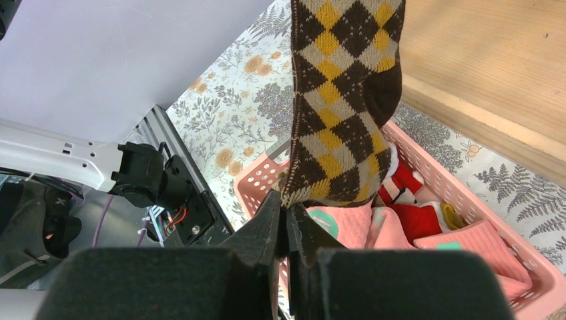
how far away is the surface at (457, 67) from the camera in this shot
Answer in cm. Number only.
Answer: 40.2
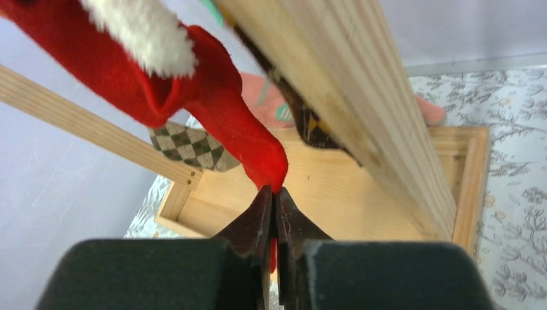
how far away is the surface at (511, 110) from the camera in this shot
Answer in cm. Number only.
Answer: 33.8
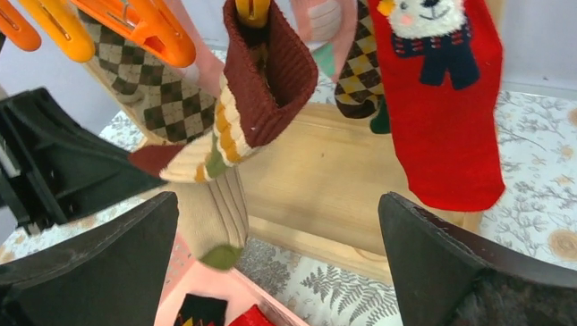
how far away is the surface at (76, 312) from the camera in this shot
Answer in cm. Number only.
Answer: 7.6
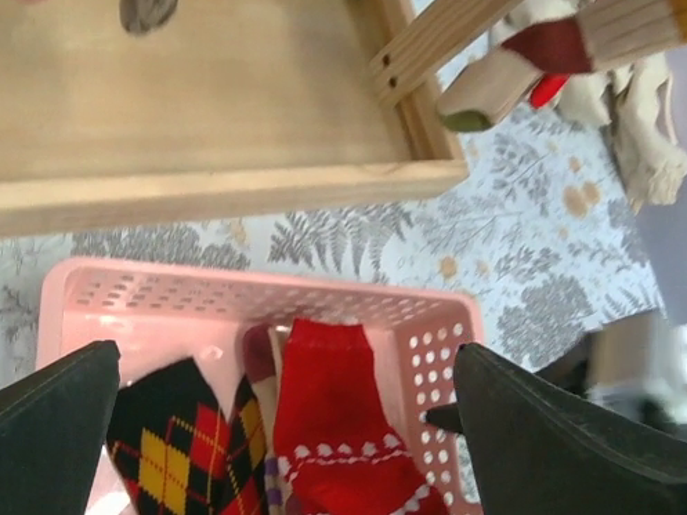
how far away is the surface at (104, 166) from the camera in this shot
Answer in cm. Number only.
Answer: 39.9
